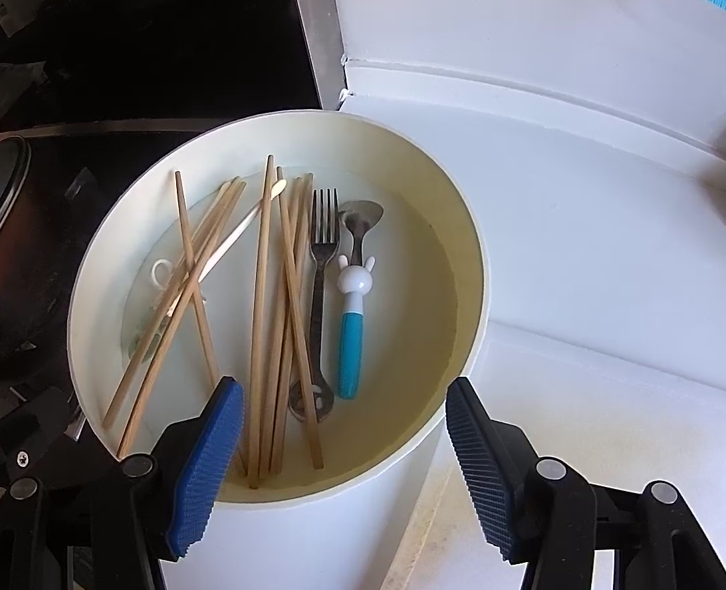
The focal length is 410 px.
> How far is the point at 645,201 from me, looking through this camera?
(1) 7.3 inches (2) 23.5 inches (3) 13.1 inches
(3) 13.1 inches
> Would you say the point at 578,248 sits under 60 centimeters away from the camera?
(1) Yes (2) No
(1) Yes
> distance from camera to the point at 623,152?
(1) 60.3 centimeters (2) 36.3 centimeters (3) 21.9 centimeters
(2) 36.3 centimeters
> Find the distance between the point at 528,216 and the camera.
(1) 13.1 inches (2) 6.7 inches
(1) 13.1 inches
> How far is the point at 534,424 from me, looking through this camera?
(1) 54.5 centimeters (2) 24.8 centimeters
(2) 24.8 centimeters
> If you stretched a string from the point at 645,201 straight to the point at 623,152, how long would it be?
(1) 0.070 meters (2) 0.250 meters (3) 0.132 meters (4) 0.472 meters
(1) 0.070 meters
